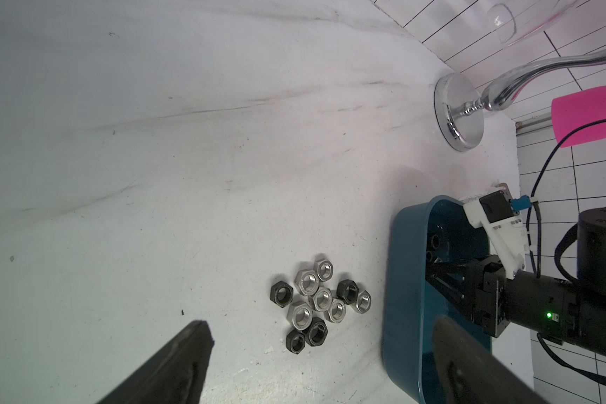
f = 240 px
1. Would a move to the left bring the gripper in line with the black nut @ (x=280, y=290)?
yes
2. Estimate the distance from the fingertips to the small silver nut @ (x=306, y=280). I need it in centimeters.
It's 17.4 cm.
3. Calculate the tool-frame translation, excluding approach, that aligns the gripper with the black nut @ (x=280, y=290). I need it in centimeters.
It's 3.2 cm left and 10.8 cm down in the gripper's frame.
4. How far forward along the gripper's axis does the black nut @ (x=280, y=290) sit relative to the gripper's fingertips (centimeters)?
I'd say 11.5 cm.
